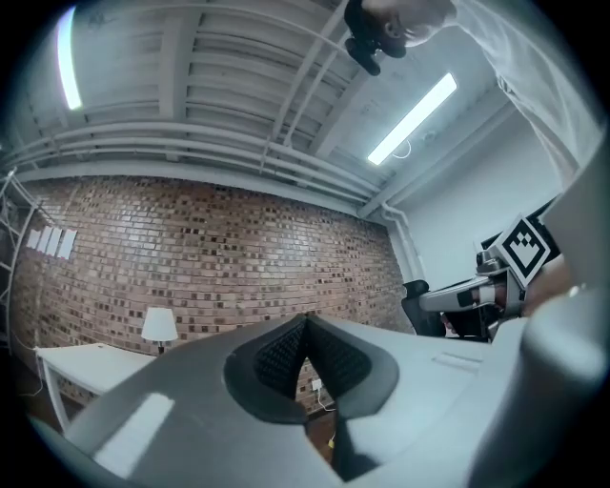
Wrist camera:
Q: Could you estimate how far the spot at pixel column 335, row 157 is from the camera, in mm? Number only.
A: 1892
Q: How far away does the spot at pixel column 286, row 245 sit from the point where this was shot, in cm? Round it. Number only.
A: 145
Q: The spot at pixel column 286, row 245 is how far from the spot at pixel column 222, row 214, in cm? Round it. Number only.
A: 70
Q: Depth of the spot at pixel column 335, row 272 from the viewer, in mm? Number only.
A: 1596
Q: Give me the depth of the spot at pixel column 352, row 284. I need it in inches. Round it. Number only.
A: 64
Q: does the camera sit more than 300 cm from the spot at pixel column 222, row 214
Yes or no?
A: No.
